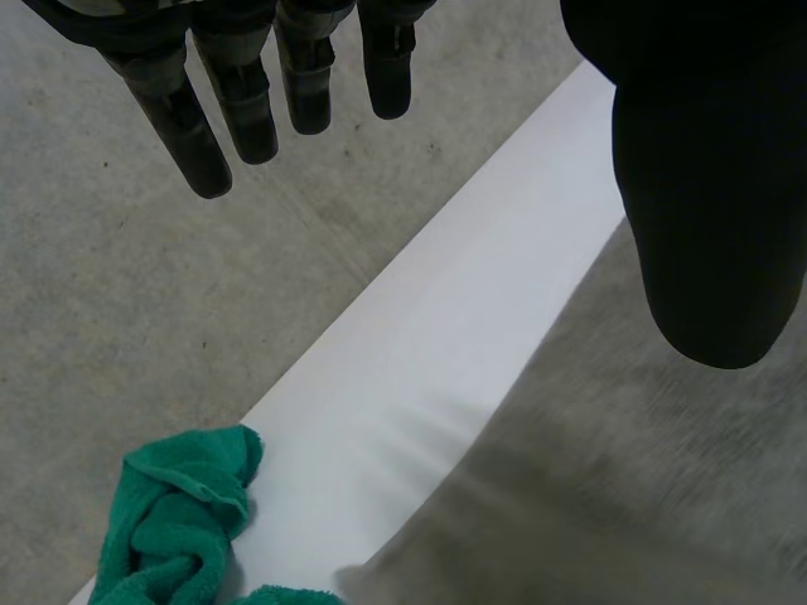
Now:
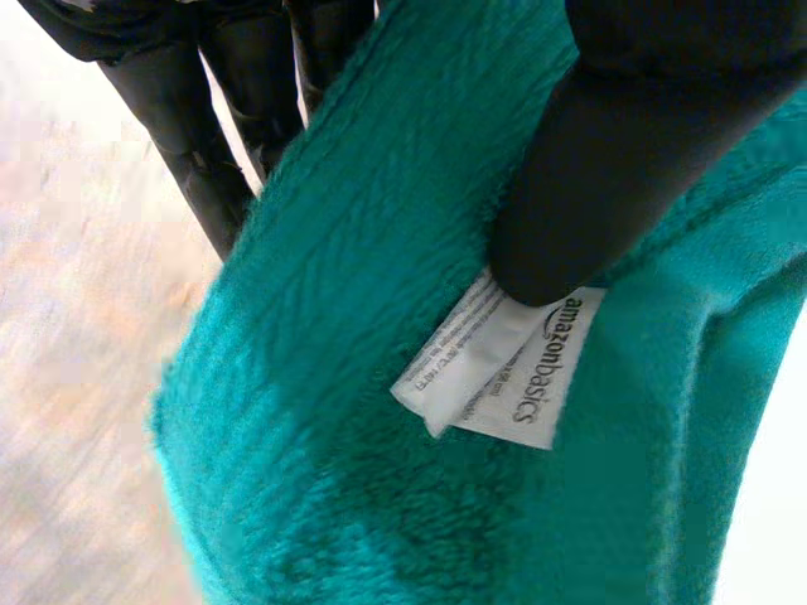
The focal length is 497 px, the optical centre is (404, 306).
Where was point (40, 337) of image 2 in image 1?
out of view
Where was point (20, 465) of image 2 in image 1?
out of view
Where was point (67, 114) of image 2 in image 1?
out of view
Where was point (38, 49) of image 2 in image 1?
out of view
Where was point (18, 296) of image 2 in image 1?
out of view
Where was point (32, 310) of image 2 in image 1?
out of view
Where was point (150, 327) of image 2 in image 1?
out of view
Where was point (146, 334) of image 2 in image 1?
out of view
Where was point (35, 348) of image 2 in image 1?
out of view
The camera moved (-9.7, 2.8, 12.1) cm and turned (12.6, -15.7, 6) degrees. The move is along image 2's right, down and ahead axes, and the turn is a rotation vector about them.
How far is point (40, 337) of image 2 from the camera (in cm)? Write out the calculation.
Match in image 1: out of view, so can't triangulate
Depth ≈ 44.9 cm
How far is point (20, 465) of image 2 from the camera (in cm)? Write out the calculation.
Match in image 1: out of view, so can't triangulate
Depth ≈ 42.9 cm
